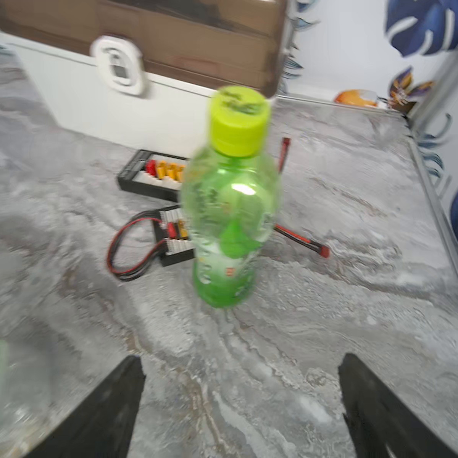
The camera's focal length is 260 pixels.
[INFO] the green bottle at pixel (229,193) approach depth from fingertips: 67 millimetres
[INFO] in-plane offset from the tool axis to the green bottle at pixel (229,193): left by 8 millimetres and up by 40 millimetres
